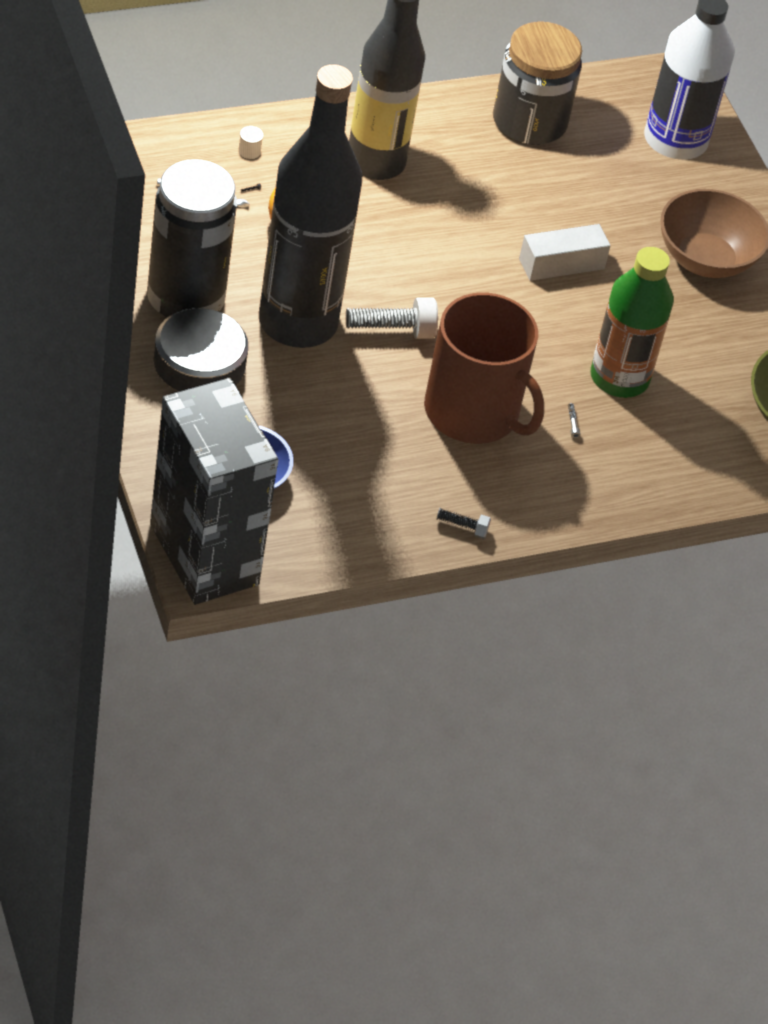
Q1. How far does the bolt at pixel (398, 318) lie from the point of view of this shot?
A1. 265 cm

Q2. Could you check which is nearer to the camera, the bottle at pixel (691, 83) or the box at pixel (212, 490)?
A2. the box

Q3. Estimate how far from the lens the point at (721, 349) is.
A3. 272 cm

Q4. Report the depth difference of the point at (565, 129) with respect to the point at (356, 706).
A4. -45 cm

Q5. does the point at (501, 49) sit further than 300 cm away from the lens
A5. yes

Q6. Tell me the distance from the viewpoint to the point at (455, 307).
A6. 257 cm

